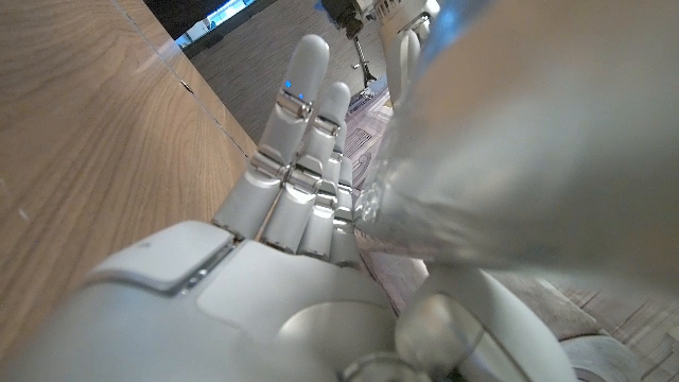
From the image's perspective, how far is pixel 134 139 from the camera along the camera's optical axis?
23.3cm

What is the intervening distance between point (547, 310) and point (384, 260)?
0.991 ft

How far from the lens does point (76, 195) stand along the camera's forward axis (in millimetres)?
149

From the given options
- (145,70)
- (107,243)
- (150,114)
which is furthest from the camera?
(145,70)

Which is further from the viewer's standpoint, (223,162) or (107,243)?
(223,162)

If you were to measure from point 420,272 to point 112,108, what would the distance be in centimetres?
52.6

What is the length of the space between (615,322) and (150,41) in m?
0.91

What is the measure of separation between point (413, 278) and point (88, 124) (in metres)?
0.52

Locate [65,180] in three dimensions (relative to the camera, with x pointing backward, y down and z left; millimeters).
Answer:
(-148, -11, 174)

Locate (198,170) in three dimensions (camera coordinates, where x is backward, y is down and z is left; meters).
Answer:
(-0.323, -0.037, 0.199)

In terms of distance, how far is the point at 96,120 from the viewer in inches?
7.87

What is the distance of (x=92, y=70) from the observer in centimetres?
23.4

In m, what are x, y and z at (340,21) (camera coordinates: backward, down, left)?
(-0.229, -0.159, 0.004)

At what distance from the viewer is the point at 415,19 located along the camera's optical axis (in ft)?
0.70

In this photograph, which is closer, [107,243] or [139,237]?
[107,243]

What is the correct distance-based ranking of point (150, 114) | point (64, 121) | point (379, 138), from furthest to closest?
1. point (379, 138)
2. point (150, 114)
3. point (64, 121)

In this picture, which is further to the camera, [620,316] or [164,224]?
[620,316]

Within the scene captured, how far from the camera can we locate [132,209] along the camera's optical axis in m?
0.18

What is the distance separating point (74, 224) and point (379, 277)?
0.48 metres

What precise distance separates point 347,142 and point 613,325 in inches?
30.35

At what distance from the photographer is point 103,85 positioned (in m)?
0.24

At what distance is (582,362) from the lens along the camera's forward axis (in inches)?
14.70

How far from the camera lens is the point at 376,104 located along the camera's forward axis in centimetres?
93.8
